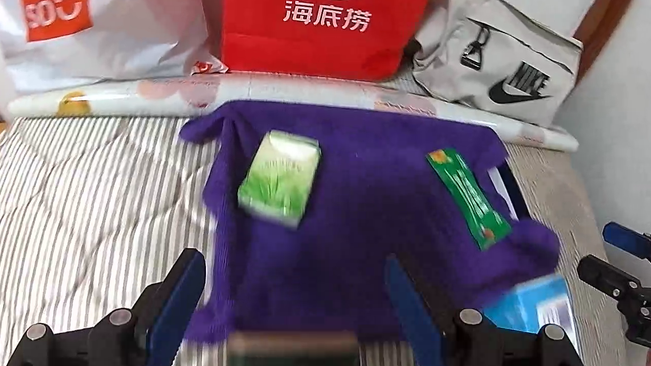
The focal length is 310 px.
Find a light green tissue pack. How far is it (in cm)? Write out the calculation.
Position in the image: (279, 179)
Edges: (249, 167), (312, 187)
Size in the image = √((312 − 249)² + (187 − 167)²) = 66 px
Physical size ≈ 5.5 cm
Distance = focal length × physical size ÷ size in the image = 310 × 5.5 ÷ 66 = 25.8 cm
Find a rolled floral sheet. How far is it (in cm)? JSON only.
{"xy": [121, 96], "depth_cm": 27.6}
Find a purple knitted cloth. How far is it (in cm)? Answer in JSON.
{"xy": [351, 227], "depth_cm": 27.4}
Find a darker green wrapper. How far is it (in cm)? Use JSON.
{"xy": [468, 198], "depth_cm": 31.0}
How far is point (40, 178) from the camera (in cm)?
24.0
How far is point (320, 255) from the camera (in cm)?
25.2
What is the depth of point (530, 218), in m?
0.28
